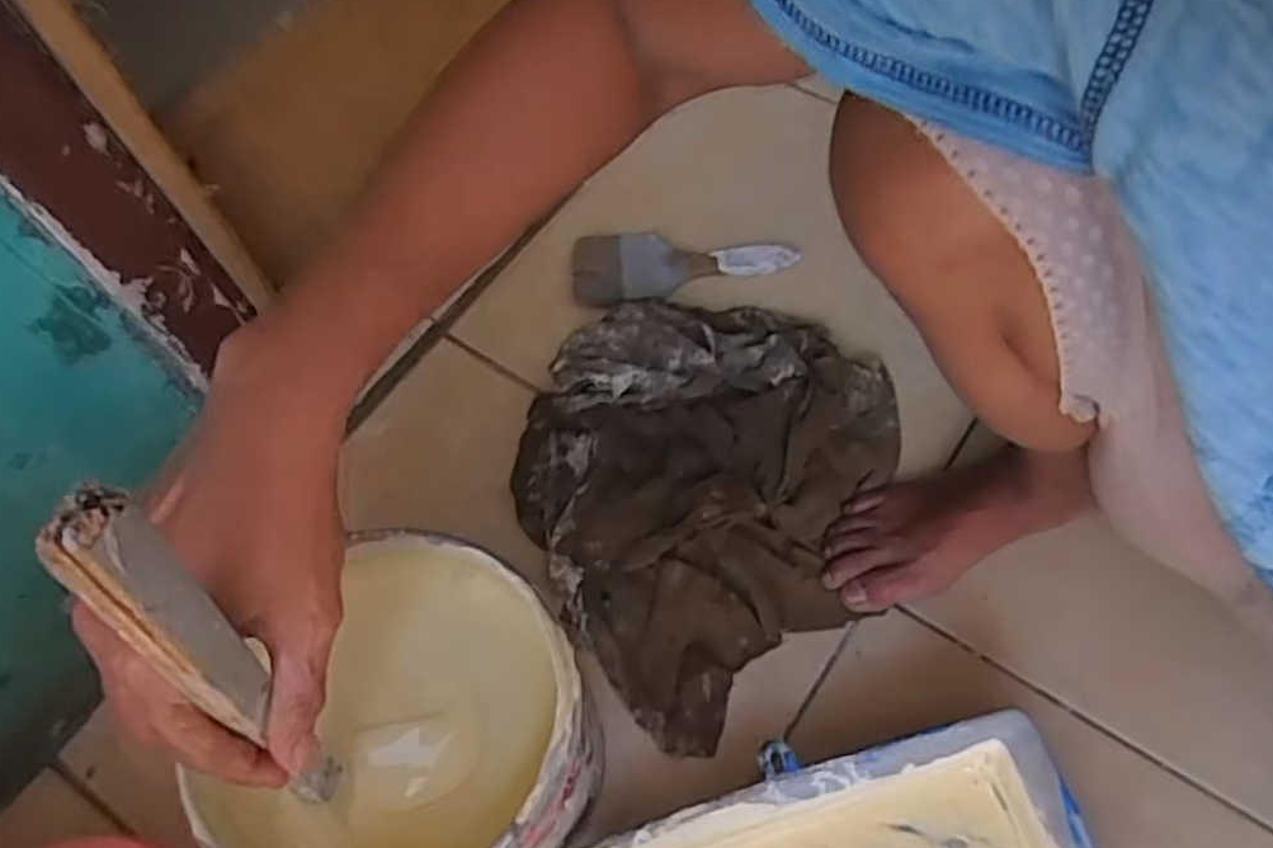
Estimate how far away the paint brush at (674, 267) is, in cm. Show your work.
Opposite edges: (570, 271), (801, 257)
True size across the view ≈ 19.3 cm
Apparent size = √((801 − 570)² + (271 − 257)²) = 231 px
Focal length ≈ 880 px
Distance = focal length × true size / apparent size = 880 × 19.3 / 231 = 73.5 cm
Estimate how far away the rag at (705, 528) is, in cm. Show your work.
Opposite edges: (702, 306), (702, 758)
True size across the view ≈ 32.1 cm
Apparent size = 758 − 306 = 452 px
Distance = focal length × true size / apparent size = 880 × 32.1 / 452 = 62.5 cm
